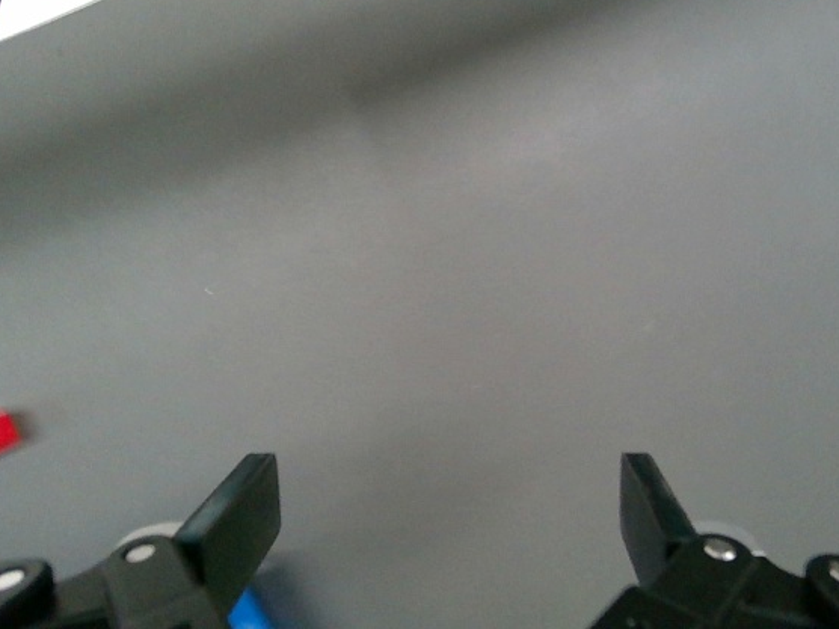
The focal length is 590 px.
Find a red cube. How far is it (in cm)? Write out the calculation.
Location: (5, 433)
Endpoints: (5, 412), (5, 450)
Apparent size = 450 − 412 = 38 px
Real size ≈ 4.0 cm
Distance from the camera = focal length × real size ÷ apparent size = 590 × 4.0 ÷ 38 = 62.1 cm
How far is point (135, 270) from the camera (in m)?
0.604
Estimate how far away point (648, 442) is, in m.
0.621
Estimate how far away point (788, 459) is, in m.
0.617
